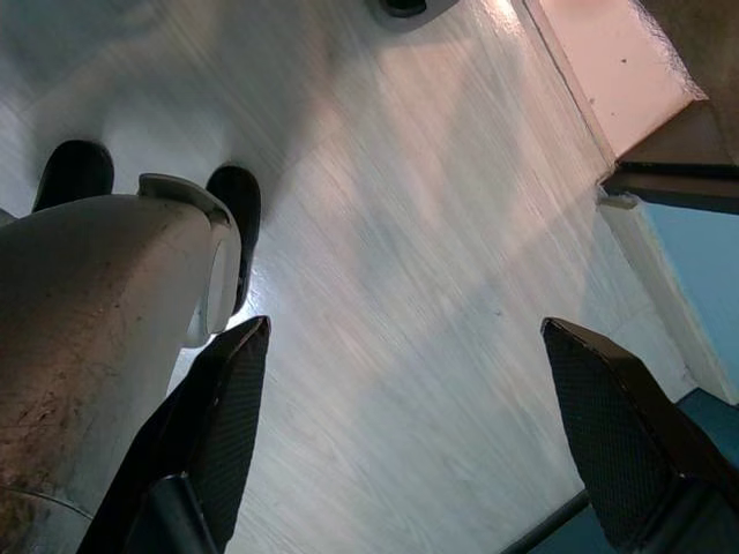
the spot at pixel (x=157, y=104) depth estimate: 53.9 centimetres
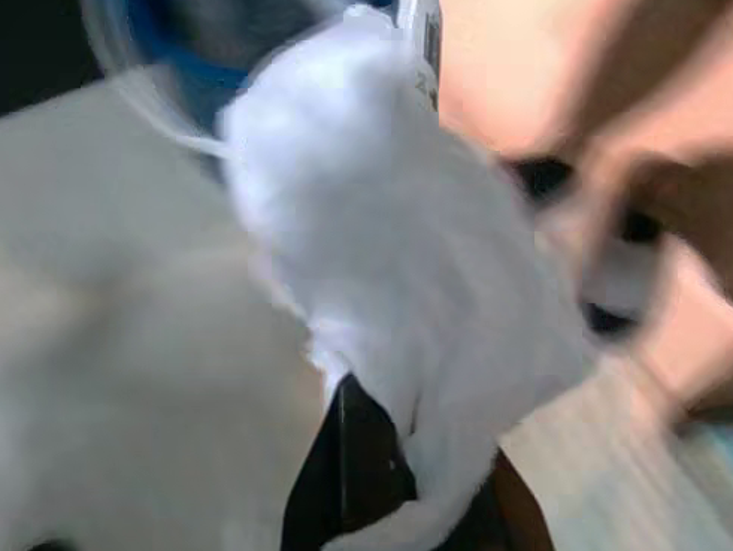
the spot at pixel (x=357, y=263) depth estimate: 9.0 centimetres
